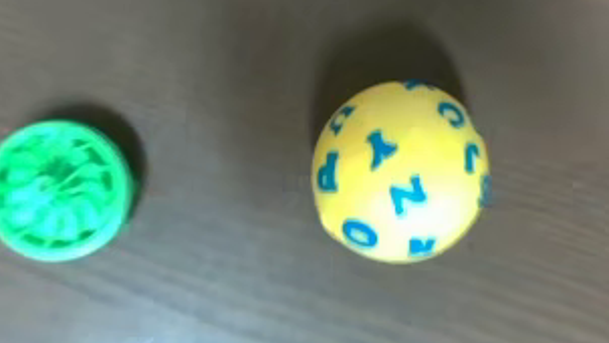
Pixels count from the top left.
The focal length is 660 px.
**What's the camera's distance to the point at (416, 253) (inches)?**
The camera is 8.9 in from the point at (416, 253).

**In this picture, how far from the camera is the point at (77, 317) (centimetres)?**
Roughly 26.9 cm from the viewpoint.

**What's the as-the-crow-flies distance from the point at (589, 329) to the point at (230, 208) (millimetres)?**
That's roughly 167 mm.

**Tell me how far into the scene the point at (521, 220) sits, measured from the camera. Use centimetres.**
The point at (521, 220) sits about 28.1 cm away.

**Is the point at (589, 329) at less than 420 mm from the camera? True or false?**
true

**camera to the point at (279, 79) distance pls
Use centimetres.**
Close to 27.8 cm.

